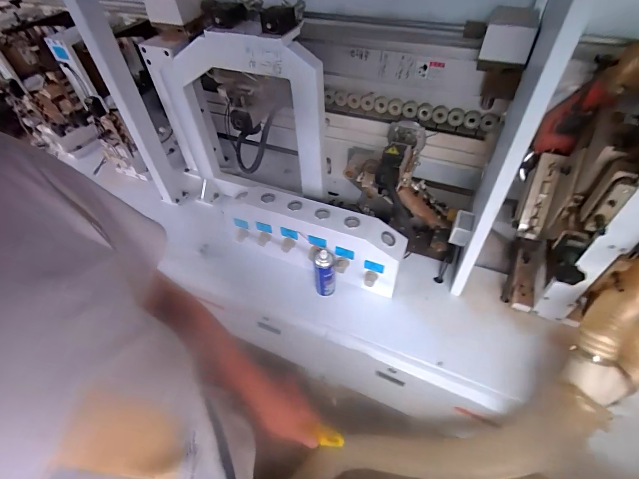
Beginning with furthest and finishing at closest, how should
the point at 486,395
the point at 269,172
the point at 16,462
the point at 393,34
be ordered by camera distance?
the point at 269,172 > the point at 393,34 > the point at 486,395 > the point at 16,462

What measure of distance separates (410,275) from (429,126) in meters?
0.52

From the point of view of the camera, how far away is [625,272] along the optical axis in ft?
2.61

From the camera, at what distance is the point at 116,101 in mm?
1204

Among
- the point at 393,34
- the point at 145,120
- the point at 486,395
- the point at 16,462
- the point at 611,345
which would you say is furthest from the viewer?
the point at 145,120

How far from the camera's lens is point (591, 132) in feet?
2.88

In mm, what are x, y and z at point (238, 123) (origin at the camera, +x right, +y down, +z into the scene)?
(-275, -391, 1151)

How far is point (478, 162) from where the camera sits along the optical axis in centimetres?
117.6

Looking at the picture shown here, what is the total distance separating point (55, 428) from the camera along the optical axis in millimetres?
196

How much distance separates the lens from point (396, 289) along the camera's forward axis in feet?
3.64

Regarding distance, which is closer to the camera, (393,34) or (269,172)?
(393,34)

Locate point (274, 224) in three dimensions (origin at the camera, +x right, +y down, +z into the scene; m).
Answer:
(-0.143, -0.049, 1.093)

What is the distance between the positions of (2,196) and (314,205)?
0.86 meters

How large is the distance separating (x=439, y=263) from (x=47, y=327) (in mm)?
1114

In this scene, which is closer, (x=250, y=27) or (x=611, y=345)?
(x=611, y=345)

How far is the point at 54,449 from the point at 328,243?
86.6cm

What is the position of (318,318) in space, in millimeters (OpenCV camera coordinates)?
(-3, 254, 1090)

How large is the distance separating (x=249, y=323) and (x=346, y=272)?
0.42 meters

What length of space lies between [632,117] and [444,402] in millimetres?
932

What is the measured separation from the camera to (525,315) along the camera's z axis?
40.25 inches

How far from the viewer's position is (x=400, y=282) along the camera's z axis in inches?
44.44

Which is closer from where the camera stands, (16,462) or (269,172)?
(16,462)

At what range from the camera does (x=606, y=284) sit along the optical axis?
0.83m
